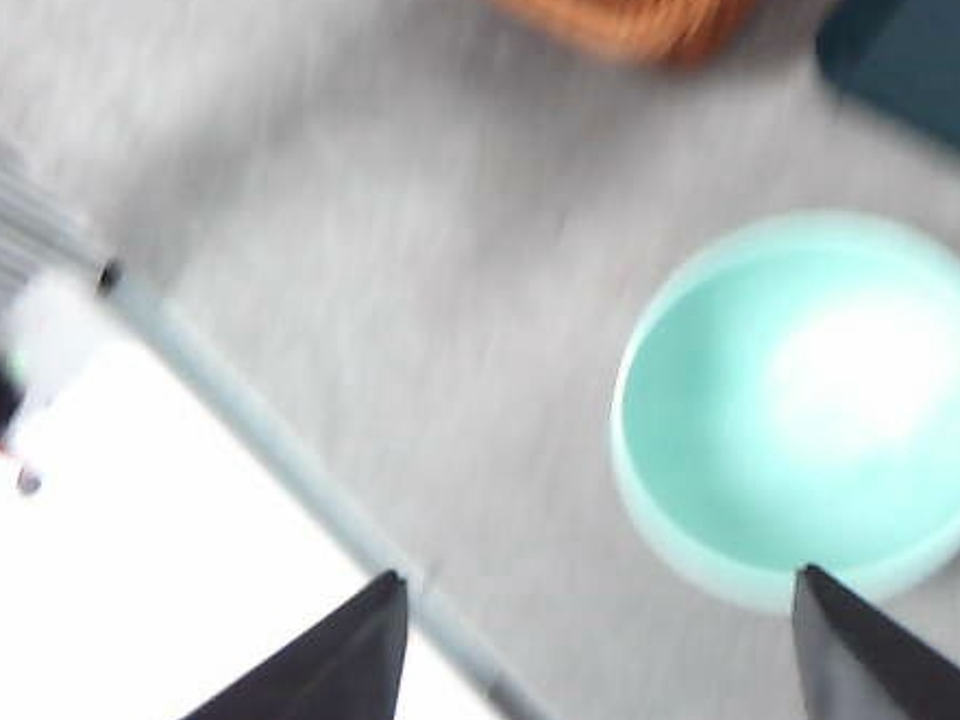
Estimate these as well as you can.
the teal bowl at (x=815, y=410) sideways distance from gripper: Right 7.7 cm.
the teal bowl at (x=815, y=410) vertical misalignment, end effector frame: Down 7.0 cm.
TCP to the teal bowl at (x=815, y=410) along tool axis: 21.6 cm.
